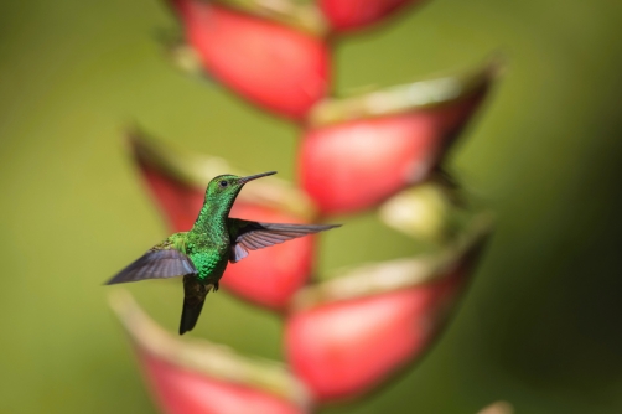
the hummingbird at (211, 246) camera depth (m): 0.658
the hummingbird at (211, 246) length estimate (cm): 10.8
